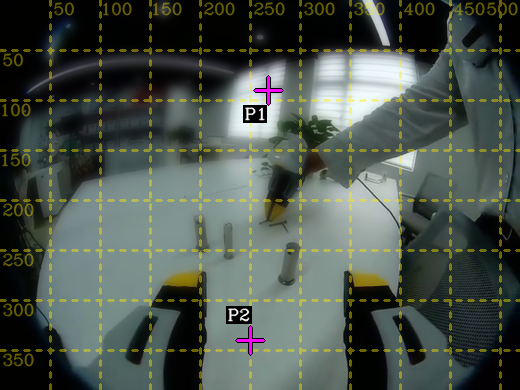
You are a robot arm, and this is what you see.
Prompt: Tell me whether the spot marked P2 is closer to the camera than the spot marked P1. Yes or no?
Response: Yes.

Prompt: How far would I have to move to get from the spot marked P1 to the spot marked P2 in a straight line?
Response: 12.4 feet.

